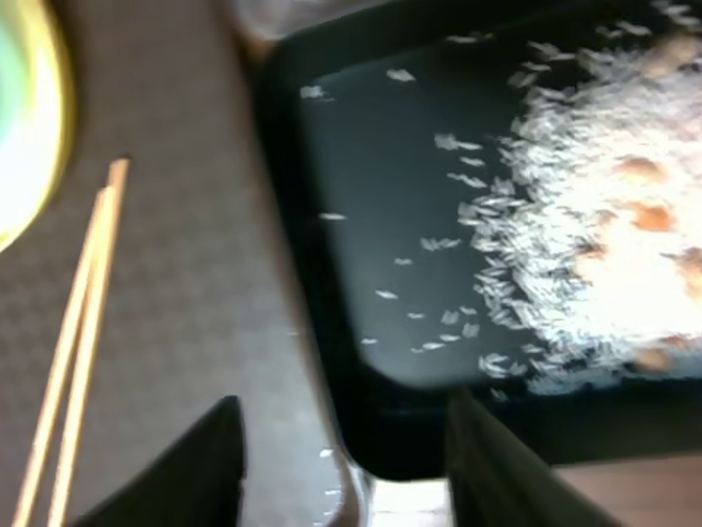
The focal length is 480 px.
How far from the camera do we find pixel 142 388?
26.3 centimetres

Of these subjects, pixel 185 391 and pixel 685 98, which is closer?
pixel 685 98

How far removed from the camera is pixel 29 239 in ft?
0.830

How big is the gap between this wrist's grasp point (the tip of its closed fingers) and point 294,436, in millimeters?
171

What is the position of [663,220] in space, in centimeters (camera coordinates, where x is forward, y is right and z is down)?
(19.6, 12.8, -1.8)

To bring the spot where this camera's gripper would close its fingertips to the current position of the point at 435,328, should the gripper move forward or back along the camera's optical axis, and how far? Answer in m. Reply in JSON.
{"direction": "forward", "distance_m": 0.133}

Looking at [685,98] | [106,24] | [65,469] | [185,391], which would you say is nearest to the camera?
[685,98]

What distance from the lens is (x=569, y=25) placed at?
7.50 inches

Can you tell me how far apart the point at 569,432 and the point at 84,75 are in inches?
11.06

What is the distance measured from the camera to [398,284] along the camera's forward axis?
0.226 m

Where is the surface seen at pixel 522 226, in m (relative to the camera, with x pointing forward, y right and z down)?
(0.210, 0.075, -0.016)

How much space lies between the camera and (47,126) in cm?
22.6

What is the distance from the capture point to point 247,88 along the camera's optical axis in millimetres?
216

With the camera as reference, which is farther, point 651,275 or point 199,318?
point 199,318

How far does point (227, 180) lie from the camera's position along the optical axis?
0.228 m

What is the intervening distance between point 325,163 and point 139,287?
12.1 cm

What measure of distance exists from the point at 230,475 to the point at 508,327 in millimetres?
167

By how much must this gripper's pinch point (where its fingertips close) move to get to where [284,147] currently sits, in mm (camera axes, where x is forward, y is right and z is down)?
(106, -25, -84)

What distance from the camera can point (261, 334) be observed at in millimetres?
243

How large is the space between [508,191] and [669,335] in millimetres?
94

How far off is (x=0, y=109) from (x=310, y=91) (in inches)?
5.68

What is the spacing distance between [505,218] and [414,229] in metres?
0.040

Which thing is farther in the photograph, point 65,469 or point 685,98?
point 65,469

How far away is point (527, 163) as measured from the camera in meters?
0.204

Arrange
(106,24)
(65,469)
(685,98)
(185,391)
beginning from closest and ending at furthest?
(685,98) → (106,24) → (185,391) → (65,469)

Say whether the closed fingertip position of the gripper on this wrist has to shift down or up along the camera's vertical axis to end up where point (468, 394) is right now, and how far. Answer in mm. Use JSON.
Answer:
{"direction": "down", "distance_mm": 29}

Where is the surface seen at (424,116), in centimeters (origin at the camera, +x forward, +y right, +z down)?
(20.7, 3.2, -6.4)
